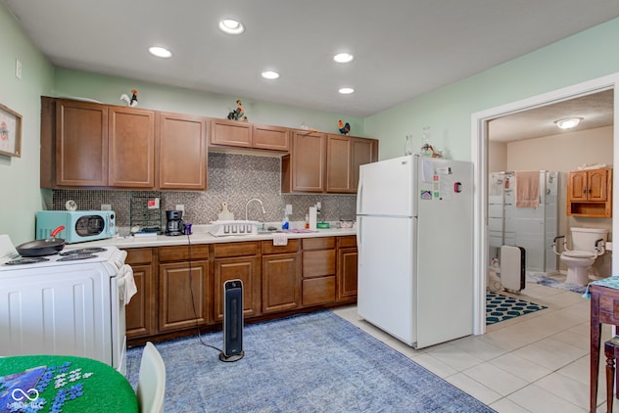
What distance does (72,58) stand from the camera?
2712 millimetres

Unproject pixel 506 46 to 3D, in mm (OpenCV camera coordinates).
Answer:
(1505, -1220, 2422)

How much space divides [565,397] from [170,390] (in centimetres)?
255

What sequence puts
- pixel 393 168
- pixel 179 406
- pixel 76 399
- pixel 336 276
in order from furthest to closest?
1. pixel 336 276
2. pixel 393 168
3. pixel 179 406
4. pixel 76 399

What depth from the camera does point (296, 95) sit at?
3593 millimetres

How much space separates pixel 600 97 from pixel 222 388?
475 centimetres

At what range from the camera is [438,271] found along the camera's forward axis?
2.76 m

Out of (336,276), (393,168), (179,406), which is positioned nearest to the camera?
(179,406)

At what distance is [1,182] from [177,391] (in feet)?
5.68

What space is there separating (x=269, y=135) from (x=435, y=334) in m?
2.55

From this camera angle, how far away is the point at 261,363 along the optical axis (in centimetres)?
245

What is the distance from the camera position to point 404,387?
2.15 metres

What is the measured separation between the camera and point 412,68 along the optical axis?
285cm

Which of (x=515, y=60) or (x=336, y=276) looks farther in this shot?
(x=336, y=276)

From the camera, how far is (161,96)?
3.31m

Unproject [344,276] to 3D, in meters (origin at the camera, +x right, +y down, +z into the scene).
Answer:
(0.40, 0.81, 3.68)

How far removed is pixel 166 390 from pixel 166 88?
2.79m

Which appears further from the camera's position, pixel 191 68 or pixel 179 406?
pixel 191 68

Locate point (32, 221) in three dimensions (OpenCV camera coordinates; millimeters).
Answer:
(-2171, 119, 2518)

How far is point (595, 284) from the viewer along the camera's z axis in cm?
180

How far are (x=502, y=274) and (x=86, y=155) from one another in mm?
5047

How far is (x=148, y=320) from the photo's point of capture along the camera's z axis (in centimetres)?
275

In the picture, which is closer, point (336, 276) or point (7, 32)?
point (7, 32)
